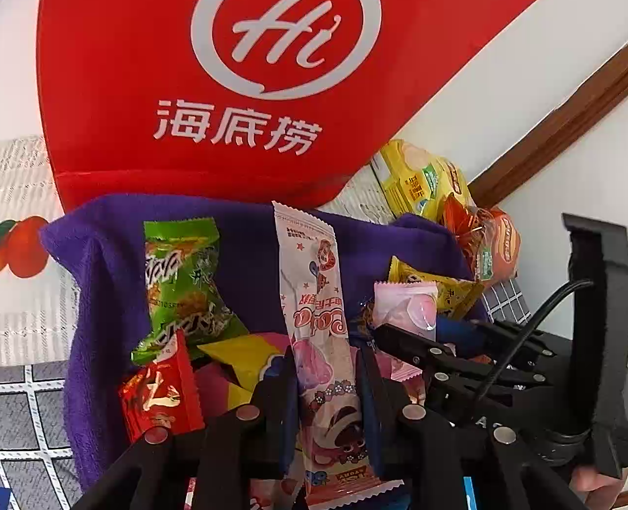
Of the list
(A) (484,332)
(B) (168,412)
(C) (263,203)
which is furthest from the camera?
(C) (263,203)

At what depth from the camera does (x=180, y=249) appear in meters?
0.136

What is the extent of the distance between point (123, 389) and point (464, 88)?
18.18 inches

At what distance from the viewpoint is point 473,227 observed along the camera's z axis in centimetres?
31.2

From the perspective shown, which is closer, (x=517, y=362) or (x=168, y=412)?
(x=168, y=412)

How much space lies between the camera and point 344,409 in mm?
91

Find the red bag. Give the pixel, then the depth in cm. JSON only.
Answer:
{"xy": [216, 60], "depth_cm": 11.0}

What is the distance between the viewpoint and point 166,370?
0.362ft

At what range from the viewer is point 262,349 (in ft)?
0.448

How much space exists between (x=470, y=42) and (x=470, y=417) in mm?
197

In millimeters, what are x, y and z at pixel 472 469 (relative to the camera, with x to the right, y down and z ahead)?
(41, 55, 56)

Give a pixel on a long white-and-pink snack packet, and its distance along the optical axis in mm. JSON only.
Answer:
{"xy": [317, 310], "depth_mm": 107}

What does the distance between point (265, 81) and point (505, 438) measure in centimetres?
16.9

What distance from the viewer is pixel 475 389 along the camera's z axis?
0.112 meters

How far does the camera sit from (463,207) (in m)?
0.319

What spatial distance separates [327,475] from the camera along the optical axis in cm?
8.7

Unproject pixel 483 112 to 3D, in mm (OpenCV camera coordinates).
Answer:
(262, -231, 382)

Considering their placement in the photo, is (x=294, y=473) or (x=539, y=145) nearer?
(x=294, y=473)

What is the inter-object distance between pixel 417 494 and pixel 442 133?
18.48 inches
